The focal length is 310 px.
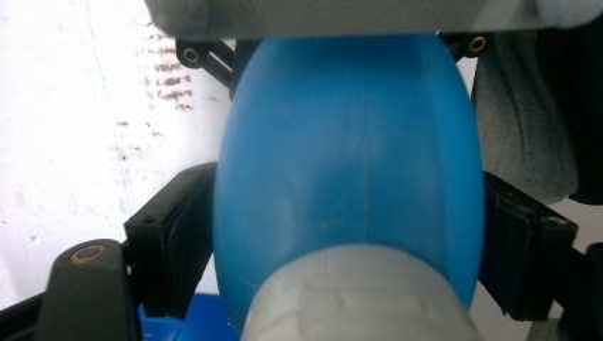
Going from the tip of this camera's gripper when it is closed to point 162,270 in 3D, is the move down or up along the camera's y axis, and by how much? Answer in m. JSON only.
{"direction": "down", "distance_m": 0.017}

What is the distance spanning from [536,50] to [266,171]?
1.198ft

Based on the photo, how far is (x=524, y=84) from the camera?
0.330 metres

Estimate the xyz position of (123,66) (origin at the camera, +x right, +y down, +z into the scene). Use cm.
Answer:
(-14.5, -8.5, 24.9)

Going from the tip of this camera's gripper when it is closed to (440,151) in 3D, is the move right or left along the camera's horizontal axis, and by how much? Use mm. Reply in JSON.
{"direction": "right", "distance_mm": 18}

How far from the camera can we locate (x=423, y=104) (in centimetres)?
6.4

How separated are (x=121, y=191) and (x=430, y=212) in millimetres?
298

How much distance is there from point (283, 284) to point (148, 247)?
0.035m

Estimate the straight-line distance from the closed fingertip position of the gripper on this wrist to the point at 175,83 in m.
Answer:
0.194

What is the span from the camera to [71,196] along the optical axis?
0.295m

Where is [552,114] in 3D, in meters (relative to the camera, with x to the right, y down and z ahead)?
(0.263, -0.058, 0.318)

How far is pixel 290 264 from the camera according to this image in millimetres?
61

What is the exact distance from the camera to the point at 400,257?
0.060 meters

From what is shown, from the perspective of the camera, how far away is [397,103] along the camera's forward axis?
0.064 m

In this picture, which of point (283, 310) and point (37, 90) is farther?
point (37, 90)

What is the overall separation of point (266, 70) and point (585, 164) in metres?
0.396

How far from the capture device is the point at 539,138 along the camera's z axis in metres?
0.331

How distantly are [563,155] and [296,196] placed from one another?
0.388m

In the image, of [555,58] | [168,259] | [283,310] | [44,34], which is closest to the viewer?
[283,310]

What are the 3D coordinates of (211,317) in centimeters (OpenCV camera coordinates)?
(-8.5, 14.2, 29.4)

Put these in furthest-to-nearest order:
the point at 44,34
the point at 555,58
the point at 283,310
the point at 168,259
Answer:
the point at 555,58, the point at 44,34, the point at 168,259, the point at 283,310

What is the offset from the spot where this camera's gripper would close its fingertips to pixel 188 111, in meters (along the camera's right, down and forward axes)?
(-0.104, -0.056, 0.145)

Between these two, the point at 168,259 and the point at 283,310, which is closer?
the point at 283,310

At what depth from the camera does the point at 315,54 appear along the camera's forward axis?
0.064m

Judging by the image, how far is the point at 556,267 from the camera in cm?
7.0

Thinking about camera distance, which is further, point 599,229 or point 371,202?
point 599,229

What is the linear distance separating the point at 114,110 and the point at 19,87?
0.085 m
